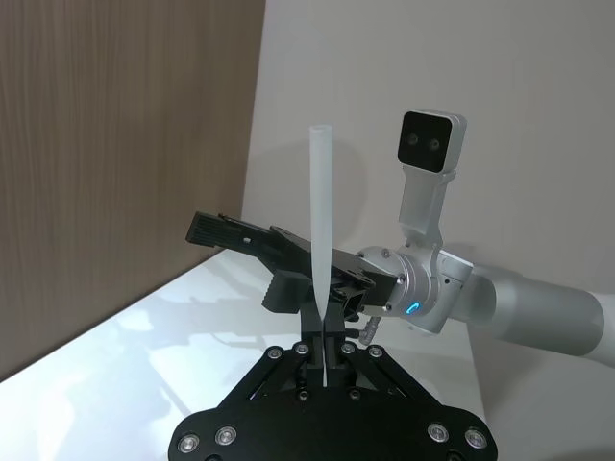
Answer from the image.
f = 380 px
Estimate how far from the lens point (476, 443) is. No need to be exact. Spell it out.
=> twelve centimetres
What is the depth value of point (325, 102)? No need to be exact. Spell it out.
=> seventy-three centimetres
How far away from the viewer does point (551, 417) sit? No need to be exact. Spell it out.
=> seventy-nine centimetres
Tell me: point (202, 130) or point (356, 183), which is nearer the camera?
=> point (202, 130)
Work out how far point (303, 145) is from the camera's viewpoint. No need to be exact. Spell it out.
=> seventy-seven centimetres
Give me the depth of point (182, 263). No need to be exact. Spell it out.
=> sixty-seven centimetres
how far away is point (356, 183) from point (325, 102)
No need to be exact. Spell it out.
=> seventeen centimetres
